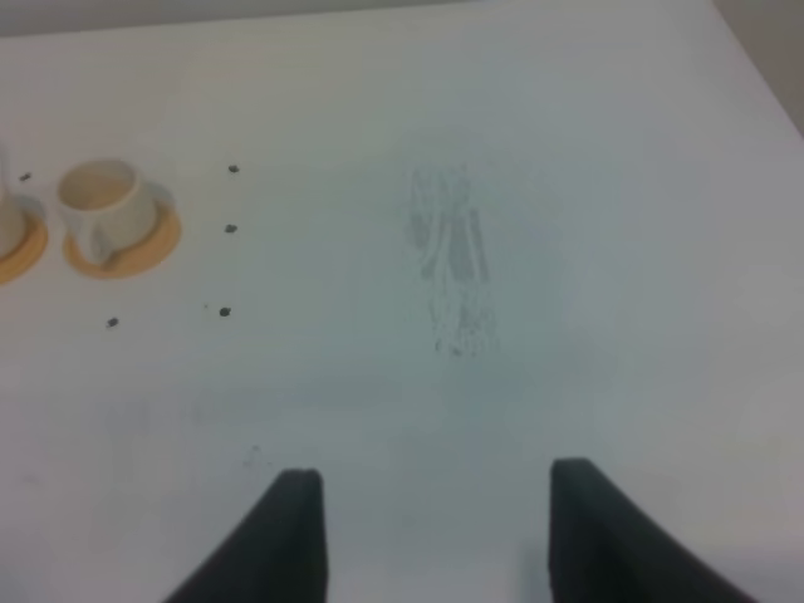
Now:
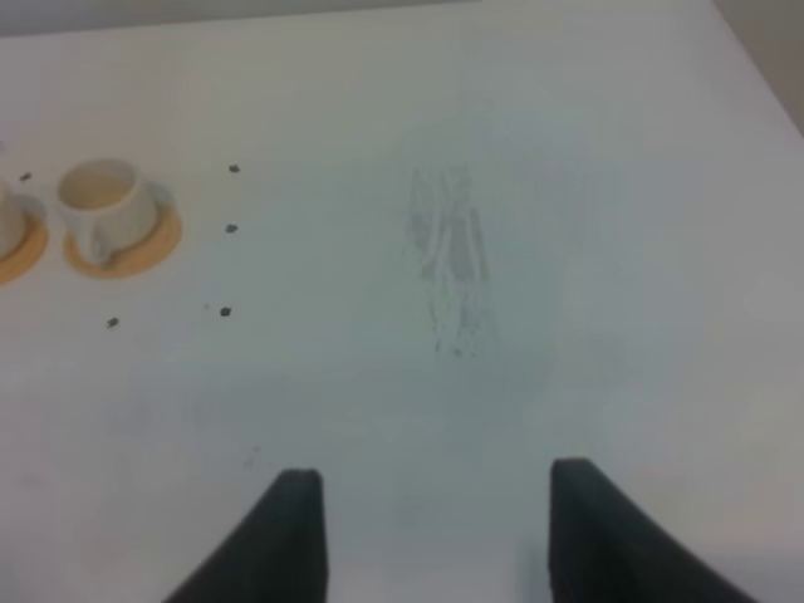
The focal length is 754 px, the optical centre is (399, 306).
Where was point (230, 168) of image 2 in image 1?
[229, 169]
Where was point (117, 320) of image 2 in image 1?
[116, 321]
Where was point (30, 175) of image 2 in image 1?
[30, 175]
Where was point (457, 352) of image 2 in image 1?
[457, 352]
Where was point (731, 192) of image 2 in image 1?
[731, 192]
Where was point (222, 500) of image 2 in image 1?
[221, 500]
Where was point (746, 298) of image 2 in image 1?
[746, 298]
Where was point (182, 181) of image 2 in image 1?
[182, 181]
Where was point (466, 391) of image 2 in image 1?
[465, 391]
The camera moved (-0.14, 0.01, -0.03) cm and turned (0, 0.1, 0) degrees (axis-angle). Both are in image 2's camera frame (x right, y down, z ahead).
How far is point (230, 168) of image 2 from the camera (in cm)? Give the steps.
In image 1: (229, 169)
Lens distortion: small
Without the rotation = (229, 169) rotated by (0, -0.1, 0) degrees = (228, 169)
Disparity in x = 228 - 230 = -2 px, too small to triangulate
Depth: about 54.5 cm
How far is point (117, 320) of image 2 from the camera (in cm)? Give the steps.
In image 1: (116, 321)
Lens distortion: small
Without the rotation = (116, 321) rotated by (0, -0.1, 0) degrees = (114, 321)
Disparity in x = 114 - 117 = -3 px, too small to triangulate
Depth: about 45.8 cm
